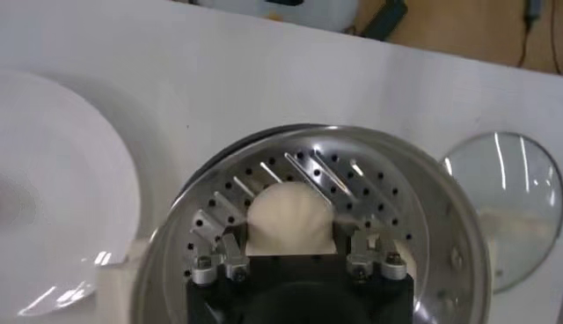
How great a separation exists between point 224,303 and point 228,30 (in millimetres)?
360

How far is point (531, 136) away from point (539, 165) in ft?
0.180

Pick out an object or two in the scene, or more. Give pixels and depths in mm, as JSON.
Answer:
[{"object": "steamed baozi", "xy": [289, 216], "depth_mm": 230}]

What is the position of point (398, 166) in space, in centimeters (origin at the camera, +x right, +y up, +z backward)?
(11.6, 0.0, -29.3)

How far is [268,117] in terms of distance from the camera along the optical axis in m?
0.416

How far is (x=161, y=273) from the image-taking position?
0.870 feet

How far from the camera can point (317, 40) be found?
0.406 meters

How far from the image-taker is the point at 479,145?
0.466 metres

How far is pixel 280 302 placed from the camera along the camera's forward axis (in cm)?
12.5

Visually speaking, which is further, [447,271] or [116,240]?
[116,240]

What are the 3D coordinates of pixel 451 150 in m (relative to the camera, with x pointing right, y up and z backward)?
(0.270, 0.026, -0.462)

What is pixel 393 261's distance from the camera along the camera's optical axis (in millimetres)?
154

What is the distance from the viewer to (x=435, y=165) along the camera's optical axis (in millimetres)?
231

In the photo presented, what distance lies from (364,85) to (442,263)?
0.846ft

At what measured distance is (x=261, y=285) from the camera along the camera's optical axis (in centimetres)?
14.0

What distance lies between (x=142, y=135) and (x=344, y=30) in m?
0.767

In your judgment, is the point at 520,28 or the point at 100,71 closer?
the point at 100,71

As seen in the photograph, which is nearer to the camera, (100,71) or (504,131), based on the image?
(100,71)
